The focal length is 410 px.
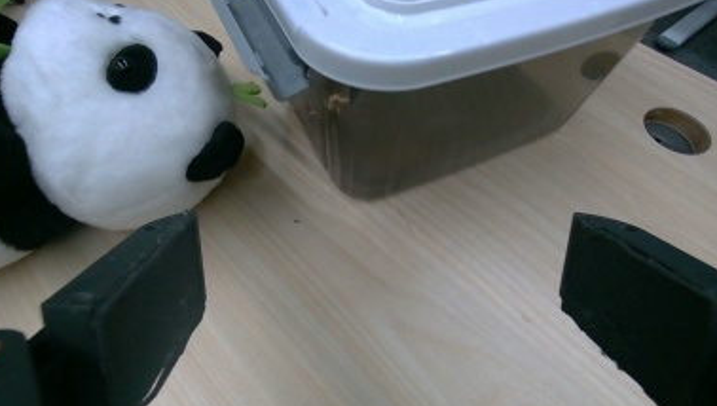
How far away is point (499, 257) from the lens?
0.261 metres

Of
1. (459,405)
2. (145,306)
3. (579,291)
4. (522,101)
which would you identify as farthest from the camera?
(522,101)

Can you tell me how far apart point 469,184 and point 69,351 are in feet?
0.858

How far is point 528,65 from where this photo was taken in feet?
0.690

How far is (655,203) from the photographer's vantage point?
0.953 feet

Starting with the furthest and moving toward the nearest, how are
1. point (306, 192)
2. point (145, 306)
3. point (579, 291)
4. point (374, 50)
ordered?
point (306, 192)
point (374, 50)
point (579, 291)
point (145, 306)

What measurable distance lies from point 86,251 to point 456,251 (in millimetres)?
227

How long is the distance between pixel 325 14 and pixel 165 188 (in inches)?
4.52

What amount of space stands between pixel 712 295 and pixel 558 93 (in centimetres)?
22.1

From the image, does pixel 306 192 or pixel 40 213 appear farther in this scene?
pixel 306 192

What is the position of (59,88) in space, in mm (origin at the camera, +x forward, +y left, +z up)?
(179, 134, 51)

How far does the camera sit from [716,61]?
1.407m

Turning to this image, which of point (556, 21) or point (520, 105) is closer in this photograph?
point (556, 21)

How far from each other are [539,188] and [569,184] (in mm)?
23

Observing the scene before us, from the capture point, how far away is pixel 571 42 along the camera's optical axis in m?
0.179

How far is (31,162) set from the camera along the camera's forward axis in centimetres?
18.5

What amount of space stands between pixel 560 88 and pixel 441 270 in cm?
13.1

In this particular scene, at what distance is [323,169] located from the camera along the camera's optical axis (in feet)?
0.944

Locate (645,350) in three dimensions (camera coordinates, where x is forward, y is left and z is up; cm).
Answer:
(7.4, -5.1, -2.6)

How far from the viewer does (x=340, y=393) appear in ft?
0.700

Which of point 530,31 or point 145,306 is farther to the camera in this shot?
point 530,31

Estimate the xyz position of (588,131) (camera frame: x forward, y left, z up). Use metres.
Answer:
(0.323, -0.178, 0.055)

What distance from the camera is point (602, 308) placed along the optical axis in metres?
0.084
